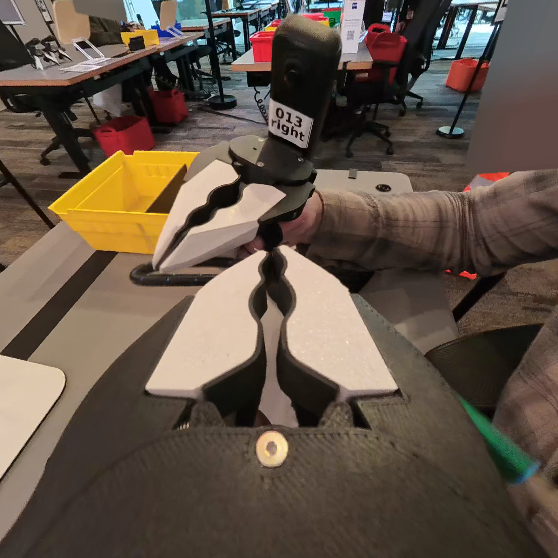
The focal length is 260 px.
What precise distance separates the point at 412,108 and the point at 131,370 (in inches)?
156.57

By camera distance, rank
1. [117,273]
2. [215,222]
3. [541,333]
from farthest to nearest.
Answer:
[117,273]
[541,333]
[215,222]

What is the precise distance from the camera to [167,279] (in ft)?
0.491

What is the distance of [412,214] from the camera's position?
0.323 m

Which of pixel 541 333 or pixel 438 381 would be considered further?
pixel 541 333

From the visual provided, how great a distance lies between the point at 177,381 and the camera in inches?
2.56

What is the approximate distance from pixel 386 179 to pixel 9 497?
783 millimetres

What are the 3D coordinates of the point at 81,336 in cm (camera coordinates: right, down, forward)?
(-28.6, 8.2, 36.4)

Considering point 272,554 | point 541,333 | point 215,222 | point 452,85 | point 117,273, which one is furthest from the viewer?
point 452,85

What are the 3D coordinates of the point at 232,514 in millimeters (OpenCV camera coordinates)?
(-8, 38, 42)

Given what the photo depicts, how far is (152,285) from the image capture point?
5.86 inches

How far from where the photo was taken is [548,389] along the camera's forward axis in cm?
22.5

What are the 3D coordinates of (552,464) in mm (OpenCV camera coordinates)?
(202, 137, 199)

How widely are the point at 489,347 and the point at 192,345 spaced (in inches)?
14.58

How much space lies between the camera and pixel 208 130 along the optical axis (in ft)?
9.228

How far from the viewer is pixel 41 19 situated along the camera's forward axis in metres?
4.305

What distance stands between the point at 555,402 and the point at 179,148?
2984 mm

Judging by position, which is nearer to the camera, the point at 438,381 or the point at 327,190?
the point at 438,381

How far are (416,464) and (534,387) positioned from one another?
280 mm

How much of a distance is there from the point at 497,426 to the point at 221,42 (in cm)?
626.5

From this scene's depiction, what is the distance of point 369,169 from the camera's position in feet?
6.960

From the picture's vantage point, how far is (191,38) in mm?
2769

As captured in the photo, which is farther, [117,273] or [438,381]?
[117,273]
